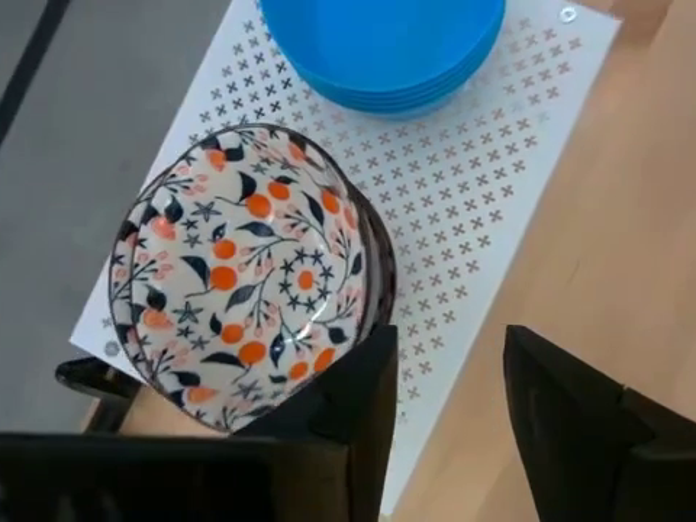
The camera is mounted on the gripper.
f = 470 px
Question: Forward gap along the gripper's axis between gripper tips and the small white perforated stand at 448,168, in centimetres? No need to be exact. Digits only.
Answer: 18

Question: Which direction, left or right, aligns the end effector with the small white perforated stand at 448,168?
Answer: right

